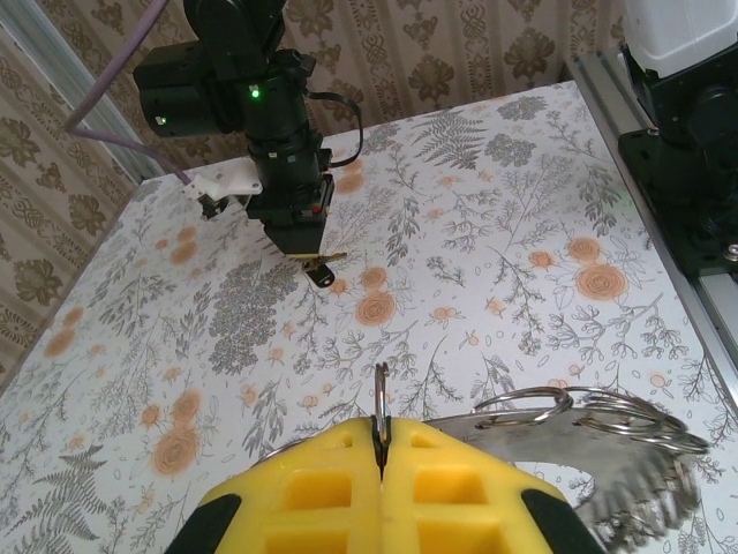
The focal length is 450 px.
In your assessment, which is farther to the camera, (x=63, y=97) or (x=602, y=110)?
(x=63, y=97)

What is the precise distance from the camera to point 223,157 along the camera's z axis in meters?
0.803

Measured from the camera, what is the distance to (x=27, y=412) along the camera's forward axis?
0.483 m

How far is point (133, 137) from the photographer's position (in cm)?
78.0

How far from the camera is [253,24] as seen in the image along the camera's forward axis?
284 mm

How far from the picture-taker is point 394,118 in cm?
72.2

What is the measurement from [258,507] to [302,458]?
14 millimetres

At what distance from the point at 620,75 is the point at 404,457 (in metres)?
0.650

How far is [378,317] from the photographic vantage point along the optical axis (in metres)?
0.429

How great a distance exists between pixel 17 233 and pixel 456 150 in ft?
1.952

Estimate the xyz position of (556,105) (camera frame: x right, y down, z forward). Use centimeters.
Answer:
(23.4, -21.9, 56.8)

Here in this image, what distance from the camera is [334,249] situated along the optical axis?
1.679 ft

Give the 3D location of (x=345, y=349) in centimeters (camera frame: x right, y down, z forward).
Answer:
(-2.6, 6.6, 41.7)

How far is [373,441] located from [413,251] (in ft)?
1.312

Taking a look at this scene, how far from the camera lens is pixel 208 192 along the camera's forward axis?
0.427 metres

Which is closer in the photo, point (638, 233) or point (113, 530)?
point (113, 530)

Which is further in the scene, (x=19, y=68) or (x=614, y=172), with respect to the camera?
(x=19, y=68)
